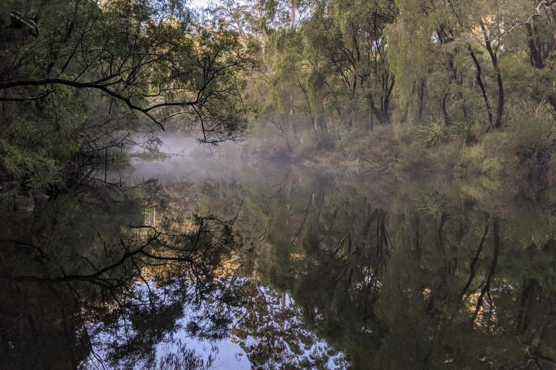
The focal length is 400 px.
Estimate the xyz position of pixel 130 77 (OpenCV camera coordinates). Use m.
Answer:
(-2.86, -2.09, 7.70)

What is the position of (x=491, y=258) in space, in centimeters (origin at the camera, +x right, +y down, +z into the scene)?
(308, 105, 572)

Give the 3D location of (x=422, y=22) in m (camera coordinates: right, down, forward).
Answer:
(6.09, -6.87, 16.80)

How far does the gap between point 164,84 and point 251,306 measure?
715 cm

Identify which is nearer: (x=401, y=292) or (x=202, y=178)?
(x=401, y=292)

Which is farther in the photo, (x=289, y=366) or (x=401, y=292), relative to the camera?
(x=401, y=292)

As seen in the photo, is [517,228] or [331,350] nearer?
[331,350]

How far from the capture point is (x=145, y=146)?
83.4 ft

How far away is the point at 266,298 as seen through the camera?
4.35 meters

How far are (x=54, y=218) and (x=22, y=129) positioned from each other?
369 centimetres

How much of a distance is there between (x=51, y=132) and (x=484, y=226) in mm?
11271

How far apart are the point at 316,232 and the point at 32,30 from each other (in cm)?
757

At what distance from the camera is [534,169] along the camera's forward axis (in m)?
14.5

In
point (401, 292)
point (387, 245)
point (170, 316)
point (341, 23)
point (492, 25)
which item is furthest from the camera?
point (341, 23)

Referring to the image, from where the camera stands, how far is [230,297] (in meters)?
4.30

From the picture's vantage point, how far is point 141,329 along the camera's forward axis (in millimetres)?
3471

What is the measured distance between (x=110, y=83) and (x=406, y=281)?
551 centimetres

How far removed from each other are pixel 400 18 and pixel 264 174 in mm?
11543

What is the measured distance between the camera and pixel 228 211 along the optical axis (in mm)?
10438

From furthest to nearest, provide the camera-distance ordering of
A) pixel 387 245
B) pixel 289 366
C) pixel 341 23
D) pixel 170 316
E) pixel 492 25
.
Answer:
pixel 341 23 > pixel 492 25 > pixel 387 245 > pixel 170 316 > pixel 289 366

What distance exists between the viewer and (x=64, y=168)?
13.8m

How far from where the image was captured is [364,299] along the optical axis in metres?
4.41

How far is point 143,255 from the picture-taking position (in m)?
5.71
